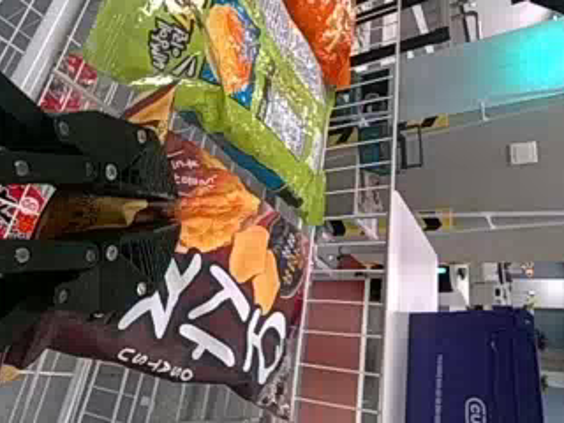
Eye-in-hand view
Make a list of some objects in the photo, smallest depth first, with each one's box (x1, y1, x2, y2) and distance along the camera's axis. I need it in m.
green snack bag: [85, 0, 333, 224]; 0.258 m
red snack package: [284, 0, 356, 88]; 0.371 m
dark blue box: [407, 308, 543, 423]; 0.995 m

